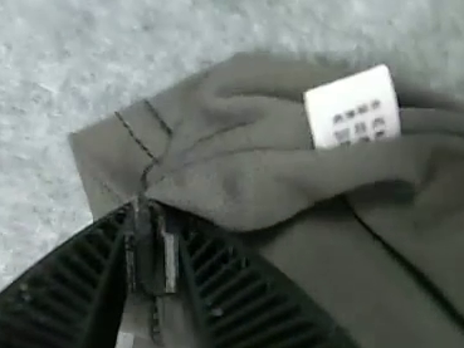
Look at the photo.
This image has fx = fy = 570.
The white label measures 19 mm across.
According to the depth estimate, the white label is 121 mm from the camera.
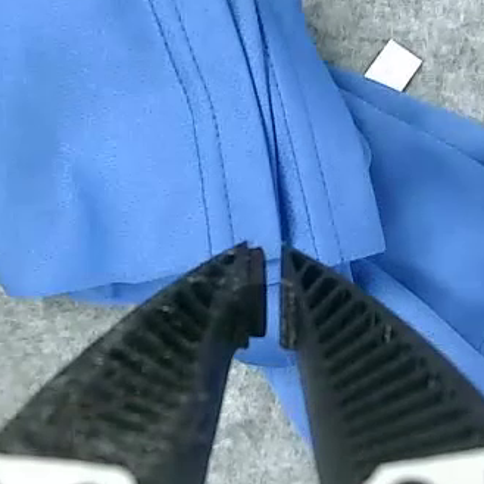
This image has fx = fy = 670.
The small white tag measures 15 mm across.
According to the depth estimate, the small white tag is 233 mm from the camera.
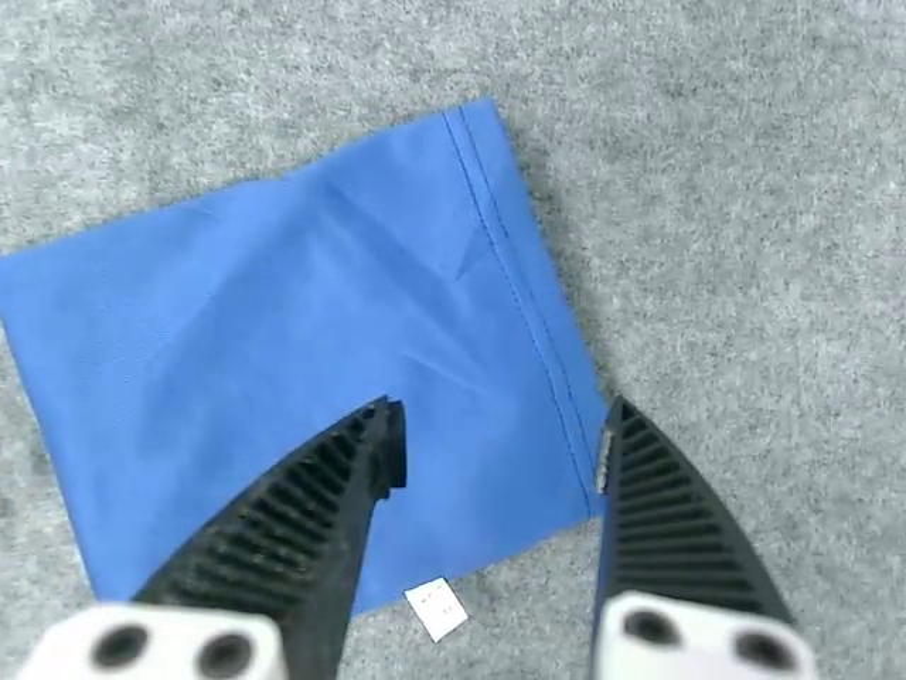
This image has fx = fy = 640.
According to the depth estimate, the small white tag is 220 mm from the camera.
